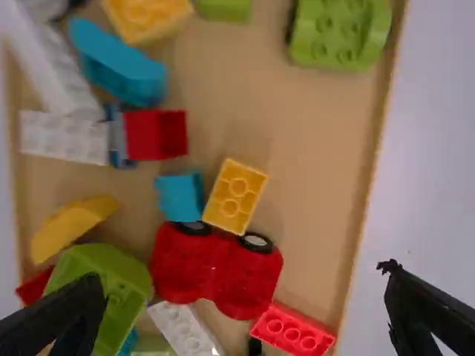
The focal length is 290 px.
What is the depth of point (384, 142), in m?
0.21
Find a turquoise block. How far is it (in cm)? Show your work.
Pixel: (180, 197)
Opposite edges: (159, 200), (204, 195)
Size in the image = √((204 - 159)² + (200 - 195)²) = 45 px
Real size ≈ 3.3 cm
Depth = focal length · real size / size in the image = 290 · 3.3 / 45 = 21.3 cm
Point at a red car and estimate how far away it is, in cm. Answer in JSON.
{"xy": [217, 271], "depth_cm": 21.2}
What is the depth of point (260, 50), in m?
0.20
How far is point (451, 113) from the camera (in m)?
0.21
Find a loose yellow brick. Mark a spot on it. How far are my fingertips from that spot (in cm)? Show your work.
Where the fingertips would meet: pixel (245, 286), depth ≈ 9.5 cm
Loose yellow brick: pixel (235, 197), depth ≈ 20.1 cm
Ahead = object depth - fingertip depth = 20.1 - 9.5 = 10.6 cm
Right of the fingertips ≈ -0.6 cm
Down from the fingertips ≈ -2.3 cm
Distance = √(ahead² + right² + down²) = √(10.6² + (-0.6)² + (-2.3)²) = 10.9 cm
